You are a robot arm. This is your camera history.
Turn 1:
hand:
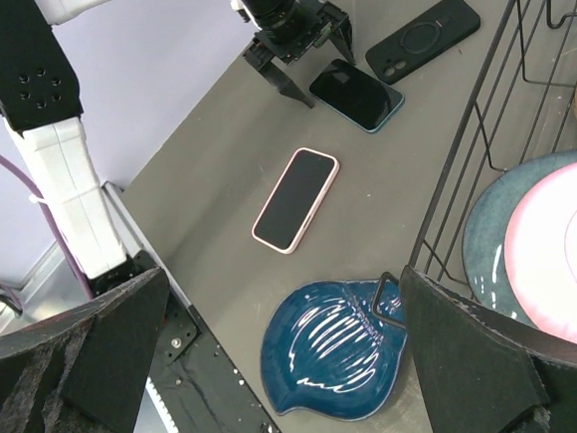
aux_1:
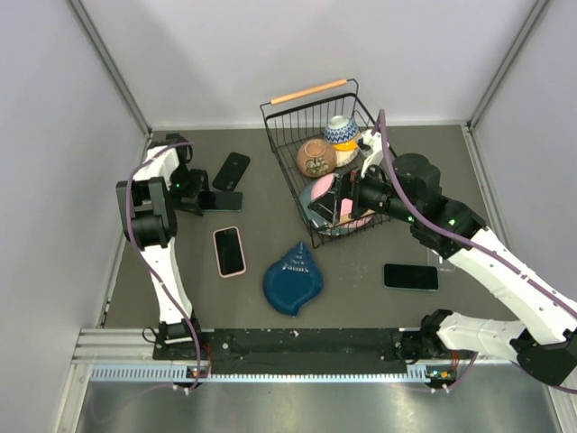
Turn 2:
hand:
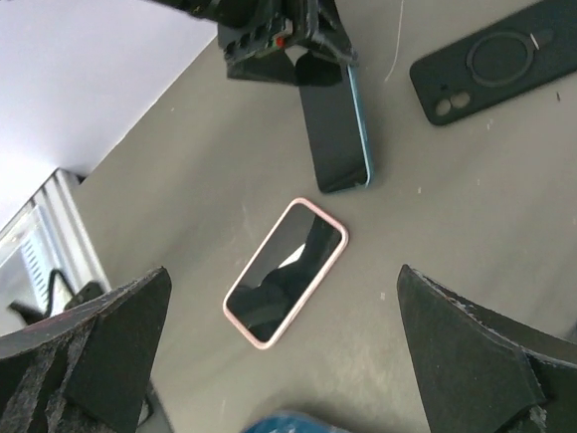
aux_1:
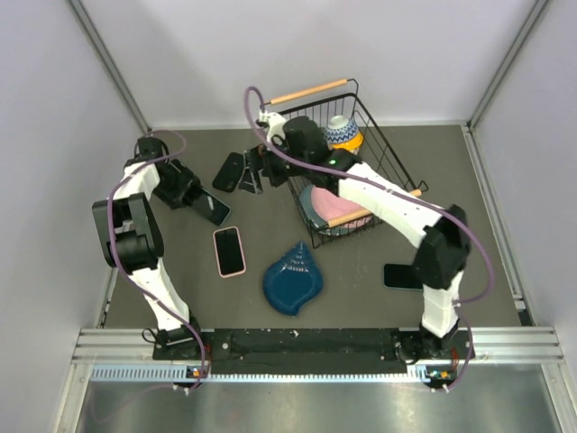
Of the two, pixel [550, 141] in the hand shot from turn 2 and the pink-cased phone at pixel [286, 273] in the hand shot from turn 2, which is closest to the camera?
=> pixel [550, 141] in the hand shot from turn 2
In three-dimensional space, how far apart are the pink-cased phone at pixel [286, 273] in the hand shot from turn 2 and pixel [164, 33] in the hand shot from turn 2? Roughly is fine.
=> about 384 millimeters
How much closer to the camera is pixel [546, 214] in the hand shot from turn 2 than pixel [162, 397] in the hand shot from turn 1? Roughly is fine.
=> 216 millimeters
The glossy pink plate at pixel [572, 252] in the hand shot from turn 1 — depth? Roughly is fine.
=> about 326 millimeters
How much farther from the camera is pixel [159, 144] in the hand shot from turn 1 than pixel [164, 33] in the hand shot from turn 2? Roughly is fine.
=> 264 millimeters
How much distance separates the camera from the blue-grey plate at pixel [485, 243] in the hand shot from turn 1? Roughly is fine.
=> about 385 millimeters
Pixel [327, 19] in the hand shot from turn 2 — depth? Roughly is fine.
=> about 323 millimeters
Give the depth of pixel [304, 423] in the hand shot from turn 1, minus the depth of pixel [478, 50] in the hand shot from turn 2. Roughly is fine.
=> 80 millimeters
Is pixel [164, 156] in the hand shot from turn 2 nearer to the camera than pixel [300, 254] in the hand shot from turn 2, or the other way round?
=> pixel [300, 254] in the hand shot from turn 2
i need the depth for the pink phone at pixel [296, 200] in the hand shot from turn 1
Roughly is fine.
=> about 549 millimeters
